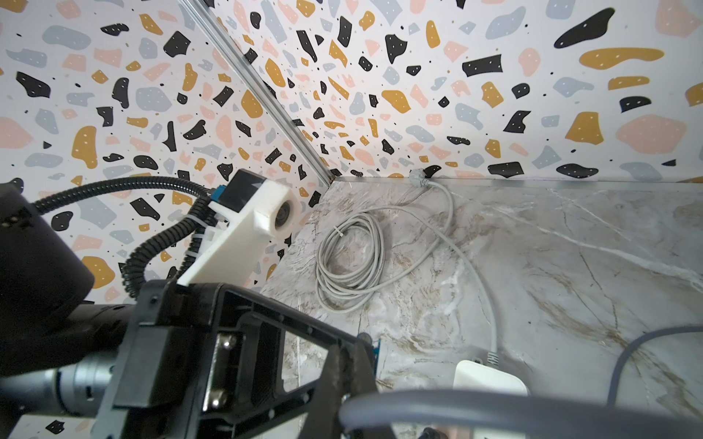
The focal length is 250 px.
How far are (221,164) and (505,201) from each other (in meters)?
0.650

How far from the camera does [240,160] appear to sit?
0.671 m

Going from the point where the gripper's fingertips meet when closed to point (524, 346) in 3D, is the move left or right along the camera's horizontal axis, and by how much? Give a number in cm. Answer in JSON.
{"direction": "right", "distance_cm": 22.0}

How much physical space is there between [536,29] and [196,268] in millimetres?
430

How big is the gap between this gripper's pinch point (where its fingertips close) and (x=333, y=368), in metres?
0.017

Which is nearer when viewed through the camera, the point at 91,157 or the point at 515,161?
the point at 515,161

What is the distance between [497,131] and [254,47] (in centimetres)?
54.9

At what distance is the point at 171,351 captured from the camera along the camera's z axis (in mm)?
97

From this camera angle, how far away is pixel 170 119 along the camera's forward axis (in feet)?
1.848

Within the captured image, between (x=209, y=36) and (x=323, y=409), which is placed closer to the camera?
(x=323, y=409)

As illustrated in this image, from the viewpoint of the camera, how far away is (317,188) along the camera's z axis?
845 mm

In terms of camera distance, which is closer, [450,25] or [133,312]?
[133,312]

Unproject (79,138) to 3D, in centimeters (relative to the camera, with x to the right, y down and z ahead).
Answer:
(-51.7, -14.3, 47.6)

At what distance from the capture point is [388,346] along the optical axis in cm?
39.5

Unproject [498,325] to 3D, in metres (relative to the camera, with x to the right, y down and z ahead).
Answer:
(0.205, 0.135, 0.331)

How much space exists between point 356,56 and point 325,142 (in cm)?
28.2

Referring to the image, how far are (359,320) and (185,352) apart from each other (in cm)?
37.9

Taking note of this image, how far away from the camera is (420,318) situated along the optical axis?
1.290ft

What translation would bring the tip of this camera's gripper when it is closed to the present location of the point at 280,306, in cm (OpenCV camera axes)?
(-3.4, -0.9, 2.8)

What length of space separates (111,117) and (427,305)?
2.285 ft

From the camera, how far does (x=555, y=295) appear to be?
0.317 metres

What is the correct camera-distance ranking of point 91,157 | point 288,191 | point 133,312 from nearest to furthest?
point 133,312
point 288,191
point 91,157

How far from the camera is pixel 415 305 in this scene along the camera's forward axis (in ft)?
1.344

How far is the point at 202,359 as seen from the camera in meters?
0.105

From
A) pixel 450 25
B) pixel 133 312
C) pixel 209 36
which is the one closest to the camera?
pixel 133 312

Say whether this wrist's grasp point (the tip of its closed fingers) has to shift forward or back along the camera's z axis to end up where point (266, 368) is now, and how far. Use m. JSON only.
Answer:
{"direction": "forward", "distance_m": 0.029}

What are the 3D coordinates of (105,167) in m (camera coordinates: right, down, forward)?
(-0.493, -0.097, 0.505)
